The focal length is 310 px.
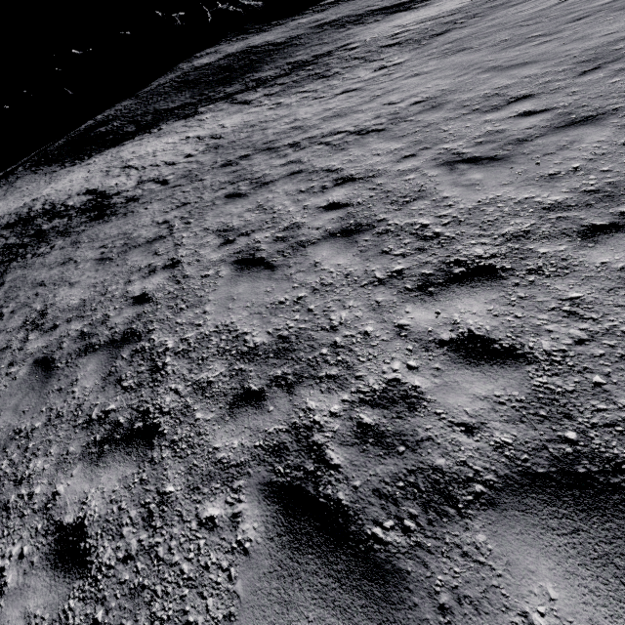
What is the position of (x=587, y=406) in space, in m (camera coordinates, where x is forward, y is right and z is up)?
(2.19, 1.93, -0.66)

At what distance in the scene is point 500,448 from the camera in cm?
220

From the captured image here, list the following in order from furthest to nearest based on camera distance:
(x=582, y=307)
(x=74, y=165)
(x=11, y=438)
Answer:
(x=74, y=165), (x=11, y=438), (x=582, y=307)

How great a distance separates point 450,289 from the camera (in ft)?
11.2

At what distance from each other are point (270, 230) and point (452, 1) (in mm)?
33294

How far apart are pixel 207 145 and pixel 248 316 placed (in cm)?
1612

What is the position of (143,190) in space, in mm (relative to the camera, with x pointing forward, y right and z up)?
(14008, -7595, 5450)

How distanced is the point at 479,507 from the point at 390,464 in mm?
614

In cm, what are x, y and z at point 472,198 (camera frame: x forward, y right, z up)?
(454, 232, 165)

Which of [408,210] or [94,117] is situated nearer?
[408,210]

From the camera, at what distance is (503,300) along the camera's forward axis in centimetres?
306

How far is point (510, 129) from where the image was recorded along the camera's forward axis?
18.8 feet

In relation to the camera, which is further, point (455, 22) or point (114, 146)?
point (114, 146)

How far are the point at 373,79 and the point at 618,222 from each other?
48.8 ft

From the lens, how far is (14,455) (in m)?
4.09

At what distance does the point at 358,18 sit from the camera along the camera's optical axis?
33625 millimetres

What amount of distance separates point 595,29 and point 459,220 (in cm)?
931

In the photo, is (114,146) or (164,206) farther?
(114,146)

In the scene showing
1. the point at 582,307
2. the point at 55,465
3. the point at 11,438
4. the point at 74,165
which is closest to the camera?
the point at 582,307

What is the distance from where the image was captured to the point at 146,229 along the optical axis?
9.32m

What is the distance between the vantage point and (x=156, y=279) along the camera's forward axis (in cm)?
640

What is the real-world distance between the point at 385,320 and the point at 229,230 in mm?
4773

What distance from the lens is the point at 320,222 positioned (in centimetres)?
569
